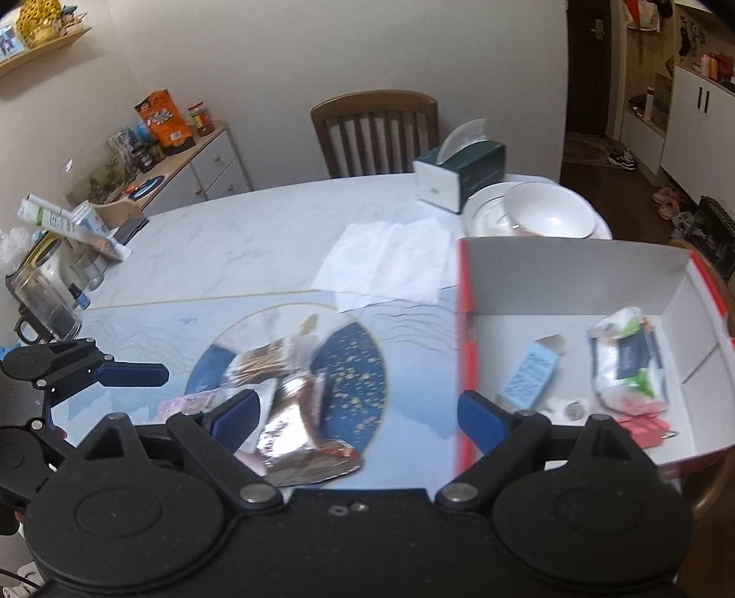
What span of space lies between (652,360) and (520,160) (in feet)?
3.74

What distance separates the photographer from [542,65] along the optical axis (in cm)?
80.5

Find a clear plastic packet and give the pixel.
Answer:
(630,359)

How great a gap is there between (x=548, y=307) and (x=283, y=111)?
1159 millimetres

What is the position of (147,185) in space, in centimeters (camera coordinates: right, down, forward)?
(-65.4, -39.4, 84.9)

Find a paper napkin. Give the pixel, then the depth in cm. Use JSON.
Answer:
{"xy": [391, 262], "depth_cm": 44.2}

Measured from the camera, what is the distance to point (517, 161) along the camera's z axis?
1122 mm

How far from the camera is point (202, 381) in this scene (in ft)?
1.24

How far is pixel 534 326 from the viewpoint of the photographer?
33.9 centimetres

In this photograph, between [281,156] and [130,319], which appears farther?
[281,156]

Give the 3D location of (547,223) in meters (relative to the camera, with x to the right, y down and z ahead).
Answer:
(0.224, -0.108, 0.356)

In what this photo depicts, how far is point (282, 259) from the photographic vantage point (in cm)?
49.8

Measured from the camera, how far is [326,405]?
332mm

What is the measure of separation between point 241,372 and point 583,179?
237.8 centimetres

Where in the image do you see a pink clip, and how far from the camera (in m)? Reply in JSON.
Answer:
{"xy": [643, 422], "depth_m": 0.225}

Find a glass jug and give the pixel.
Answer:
[41,294]

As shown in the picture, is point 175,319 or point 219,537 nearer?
point 219,537

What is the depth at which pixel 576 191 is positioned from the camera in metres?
1.72

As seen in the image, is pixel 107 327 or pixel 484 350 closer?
pixel 484 350

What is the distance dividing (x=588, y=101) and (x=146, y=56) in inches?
119.44

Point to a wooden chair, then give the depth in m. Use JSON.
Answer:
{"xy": [375, 129], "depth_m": 1.099}

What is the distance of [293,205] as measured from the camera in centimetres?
59.6

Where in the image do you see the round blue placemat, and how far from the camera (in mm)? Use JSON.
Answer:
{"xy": [353, 363], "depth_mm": 360}
